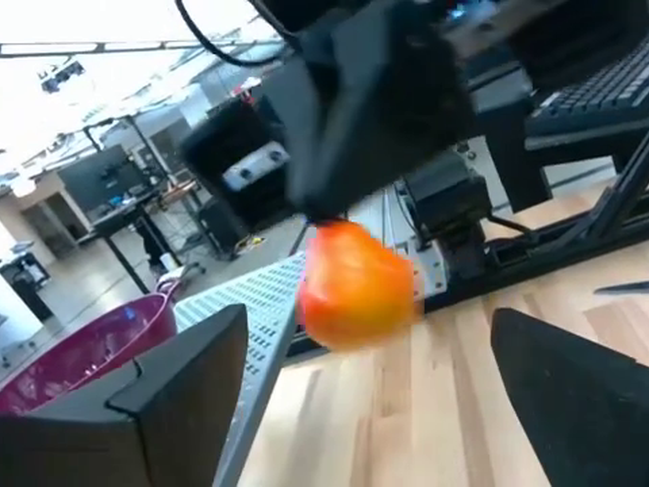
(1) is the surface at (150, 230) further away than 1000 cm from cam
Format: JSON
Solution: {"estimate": false}
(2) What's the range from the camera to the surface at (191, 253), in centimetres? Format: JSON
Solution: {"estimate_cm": 460.4}
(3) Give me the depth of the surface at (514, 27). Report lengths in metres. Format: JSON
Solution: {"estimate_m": 0.150}
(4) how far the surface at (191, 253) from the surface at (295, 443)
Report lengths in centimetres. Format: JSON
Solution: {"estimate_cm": 437.8}
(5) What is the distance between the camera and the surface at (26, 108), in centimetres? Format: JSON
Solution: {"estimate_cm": 481.5}
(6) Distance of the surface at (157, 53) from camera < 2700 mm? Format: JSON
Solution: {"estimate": false}
